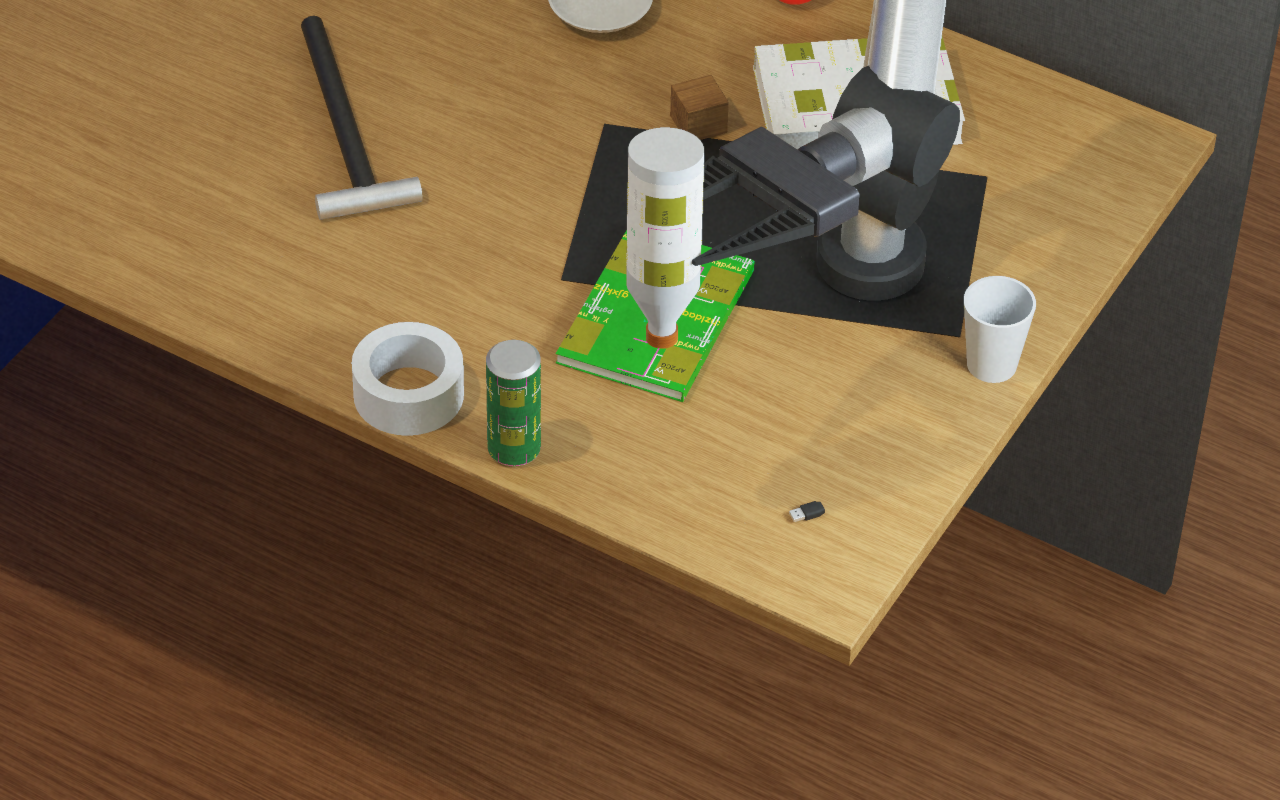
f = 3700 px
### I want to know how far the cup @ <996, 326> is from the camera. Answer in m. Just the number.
3.68

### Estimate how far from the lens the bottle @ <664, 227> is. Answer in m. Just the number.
3.33

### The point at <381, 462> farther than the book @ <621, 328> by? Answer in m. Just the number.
1.07

